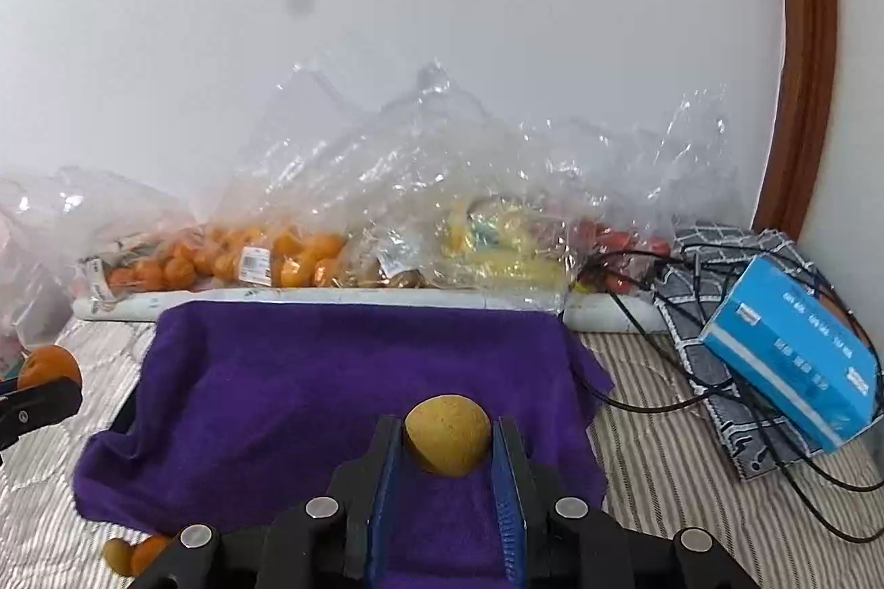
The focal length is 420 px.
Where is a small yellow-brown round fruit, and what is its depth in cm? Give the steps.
Location: (447, 431)
Edge pixels: (428, 399), (472, 468)
Size in pixels = √((472 - 428)² + (468 - 399)²) = 82 px
Actual size ≈ 2.4 cm
Depth = focal length · actual size / size in pixels = 420 · 2.4 / 82 = 12.3 cm
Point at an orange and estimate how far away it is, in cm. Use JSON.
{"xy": [181, 275], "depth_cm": 41.6}
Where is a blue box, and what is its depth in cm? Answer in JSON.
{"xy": [771, 330], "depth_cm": 22.9}
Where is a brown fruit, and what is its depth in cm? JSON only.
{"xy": [139, 554], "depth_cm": 16.5}
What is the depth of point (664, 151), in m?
0.350
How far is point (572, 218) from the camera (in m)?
0.341
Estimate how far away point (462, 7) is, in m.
0.332
